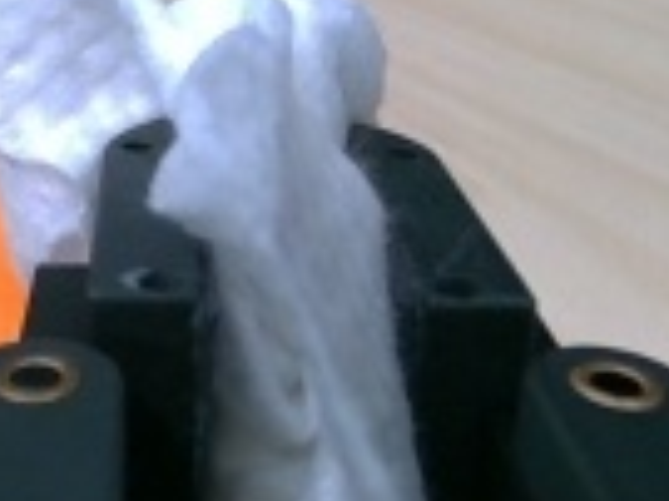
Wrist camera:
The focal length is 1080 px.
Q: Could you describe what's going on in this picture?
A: A bunched-up piece of soft white material sits between the two dark jaws of a gripper. More white material lies behind it on the left, next to a bit of bright orange at the edge. A pale, wood-like surface fills the background on the right.
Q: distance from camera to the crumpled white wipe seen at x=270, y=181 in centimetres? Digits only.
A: 8.4
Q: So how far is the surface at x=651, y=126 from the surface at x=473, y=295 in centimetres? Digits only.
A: 24.5
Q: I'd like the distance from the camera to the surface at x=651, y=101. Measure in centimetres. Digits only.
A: 31.8
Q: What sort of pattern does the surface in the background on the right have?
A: It has soft, pale streaks that look like light wood grain.
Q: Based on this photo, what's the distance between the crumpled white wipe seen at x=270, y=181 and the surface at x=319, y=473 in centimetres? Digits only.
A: 2.2
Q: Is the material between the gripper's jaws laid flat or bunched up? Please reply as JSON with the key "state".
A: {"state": "bunched up"}
